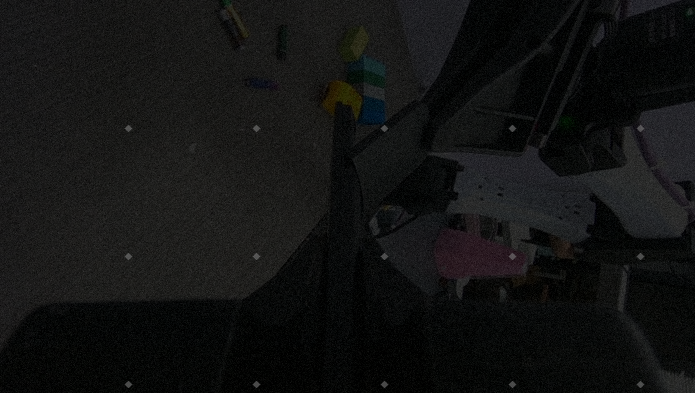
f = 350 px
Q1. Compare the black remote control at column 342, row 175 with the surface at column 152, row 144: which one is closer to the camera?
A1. Pretty sure it's the black remote control at column 342, row 175.

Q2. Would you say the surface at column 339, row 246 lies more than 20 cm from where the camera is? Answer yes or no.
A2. no

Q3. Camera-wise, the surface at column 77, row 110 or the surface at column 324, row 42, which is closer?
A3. Looks like the surface at column 77, row 110.

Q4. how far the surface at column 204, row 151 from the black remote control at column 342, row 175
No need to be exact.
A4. I get 27 cm.

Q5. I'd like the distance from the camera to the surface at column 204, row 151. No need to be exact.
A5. 37 cm from the camera.

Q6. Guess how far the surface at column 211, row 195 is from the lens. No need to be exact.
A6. 38 cm or so.

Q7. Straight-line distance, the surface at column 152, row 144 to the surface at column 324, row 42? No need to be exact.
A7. approx 29 cm

